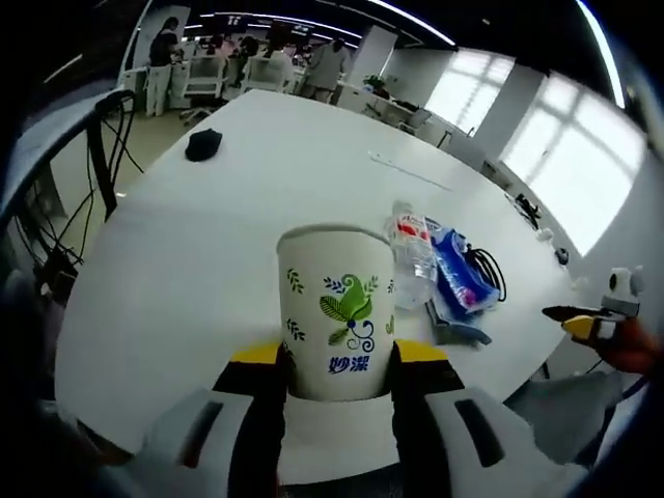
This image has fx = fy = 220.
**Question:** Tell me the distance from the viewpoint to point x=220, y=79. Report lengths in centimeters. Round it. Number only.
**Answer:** 166

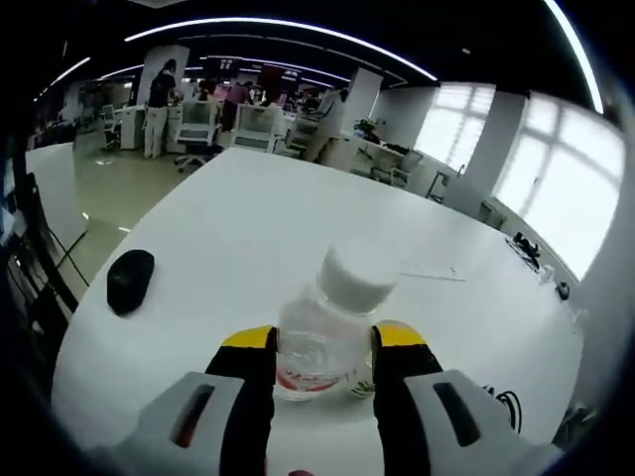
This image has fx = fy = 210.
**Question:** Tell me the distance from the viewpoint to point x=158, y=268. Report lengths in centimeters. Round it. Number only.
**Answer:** 22

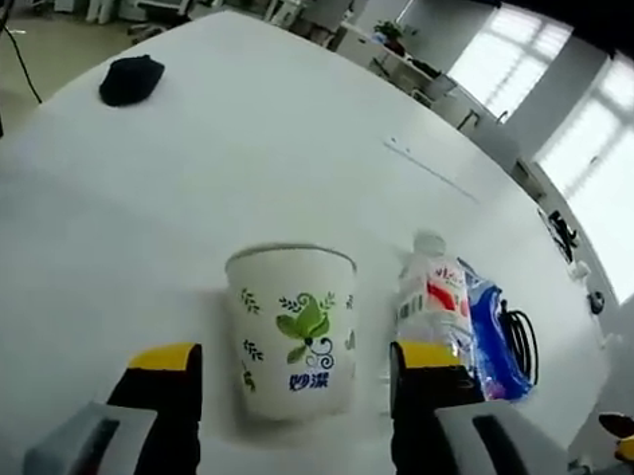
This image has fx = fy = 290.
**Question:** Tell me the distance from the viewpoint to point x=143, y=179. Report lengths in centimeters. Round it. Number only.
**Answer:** 19

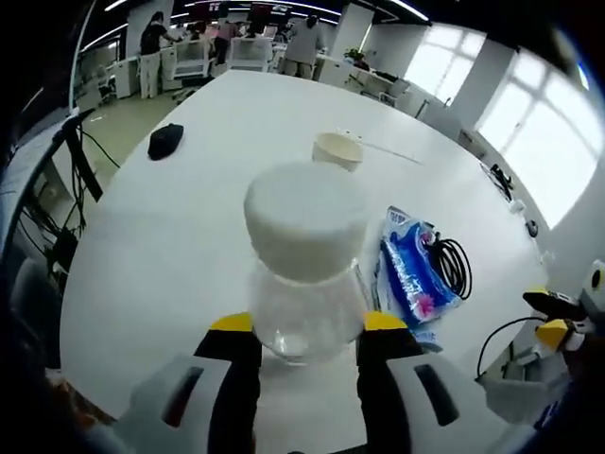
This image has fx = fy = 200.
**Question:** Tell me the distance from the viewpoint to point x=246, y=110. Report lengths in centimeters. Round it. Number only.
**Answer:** 43

